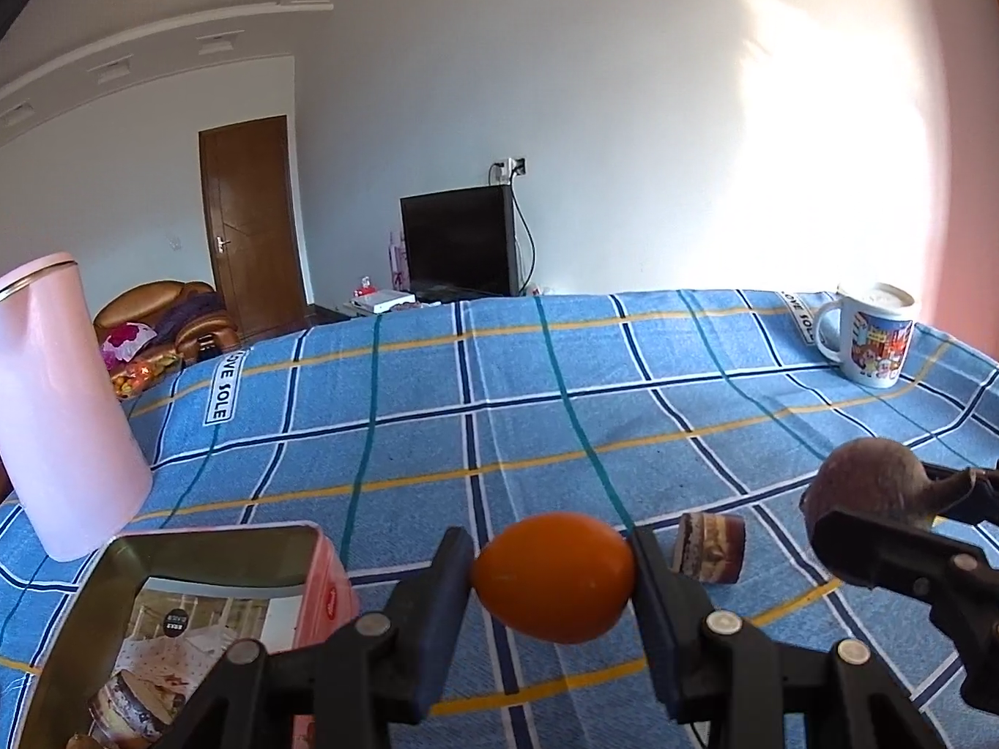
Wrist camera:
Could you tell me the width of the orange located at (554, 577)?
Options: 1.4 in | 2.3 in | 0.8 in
1.4 in
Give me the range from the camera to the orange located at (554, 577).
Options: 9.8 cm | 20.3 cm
9.8 cm
